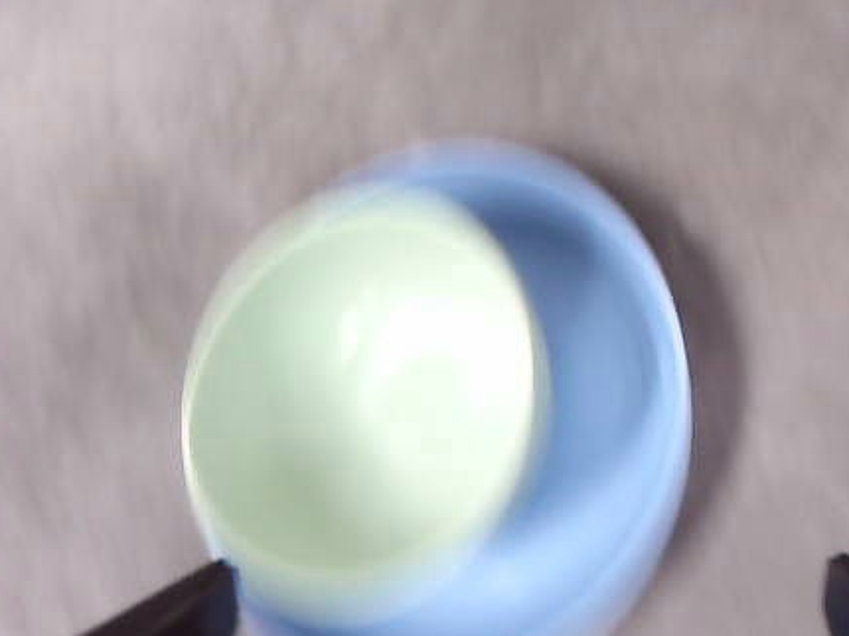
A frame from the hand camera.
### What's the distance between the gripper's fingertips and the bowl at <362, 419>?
Estimated at 22.4 cm.

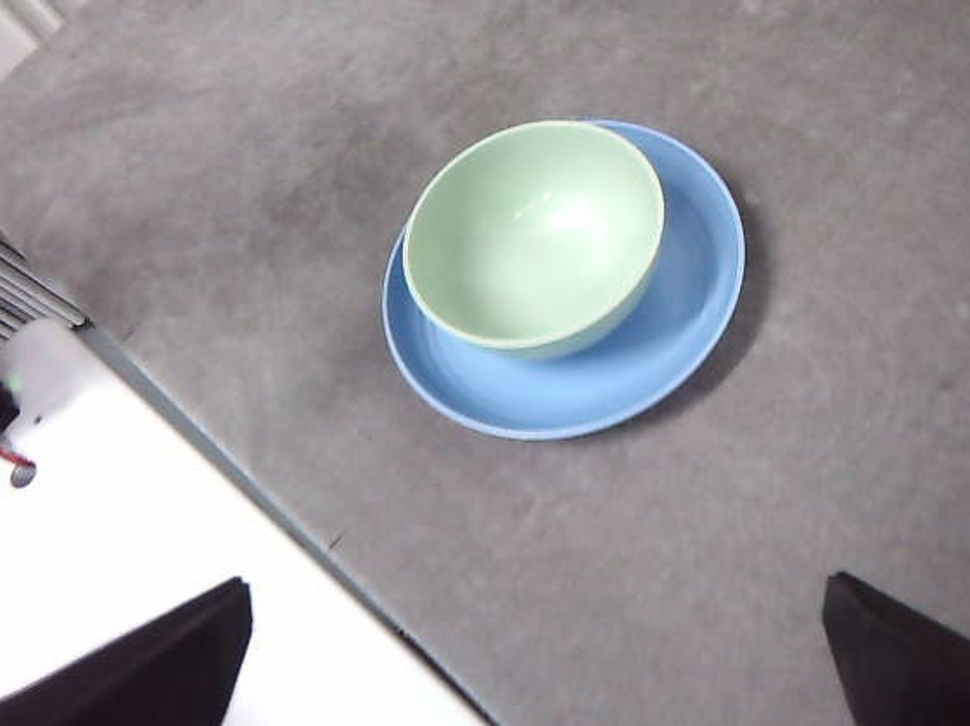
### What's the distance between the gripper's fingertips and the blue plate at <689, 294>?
Estimated at 31.3 cm.

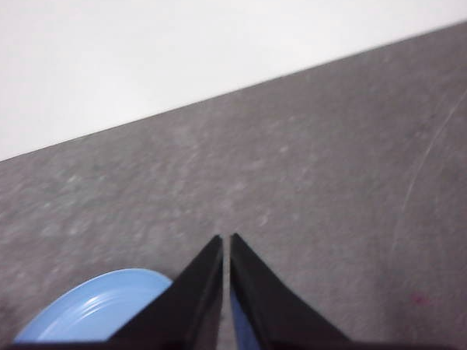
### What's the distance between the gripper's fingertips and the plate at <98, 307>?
Estimated at 29.3 cm.

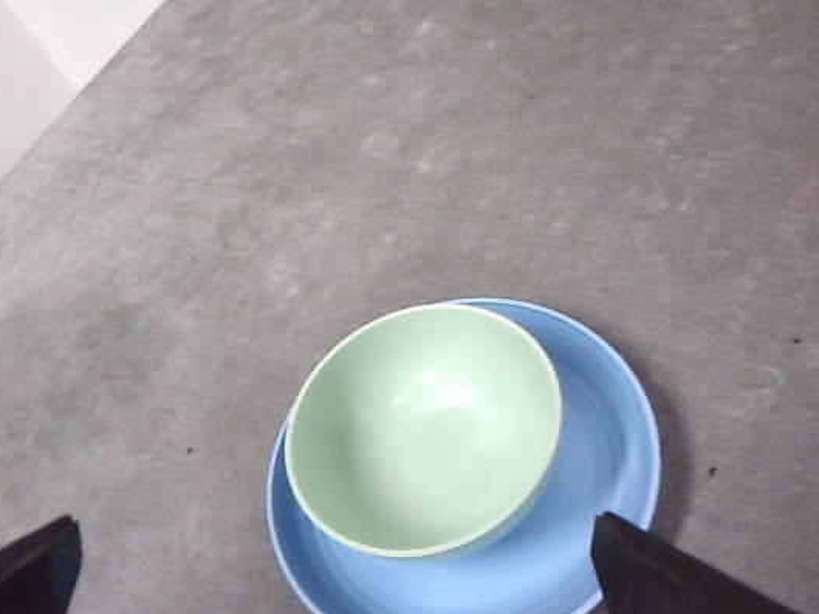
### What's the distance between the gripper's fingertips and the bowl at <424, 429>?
Estimated at 27.1 cm.

